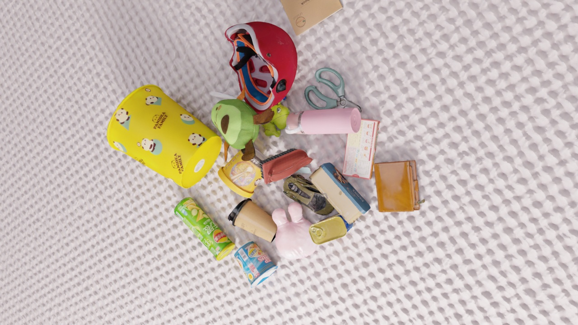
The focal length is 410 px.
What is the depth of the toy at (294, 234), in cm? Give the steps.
Endpoints: (279, 208), (299, 259)
Physical size: about 15.3 cm
Size in the image = sqrt((299 - 279)^2 + (259 - 208)^2) = 55 px
Distance = focal length * physical size / size in the image = 410 * 15.3 / 55 = 114.1 cm
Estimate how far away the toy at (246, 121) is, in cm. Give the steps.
Endpoints: (244, 90), (244, 161)
Physical size: about 19.3 cm
Size in the image = 161 - 90 = 71 px
Distance = focal length * physical size / size in the image = 410 * 19.3 / 71 = 111.5 cm
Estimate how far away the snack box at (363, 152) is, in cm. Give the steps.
Endpoints: (364, 119), (356, 177)
Physical size: about 15.6 cm
Size in the image = sqrt((364 - 356)^2 + (177 - 119)^2) = 59 px
Distance = focal length * physical size / size in the image = 410 * 15.6 / 59 = 108.4 cm
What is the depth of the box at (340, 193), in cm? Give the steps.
Endpoints: (317, 168), (360, 216)
Physical size: about 16.8 cm
Size in the image = sqrt((360 - 317)^2 + (216 - 168)^2) = 64 px
Distance = focal length * physical size / size in the image = 410 * 16.8 / 64 = 107.6 cm
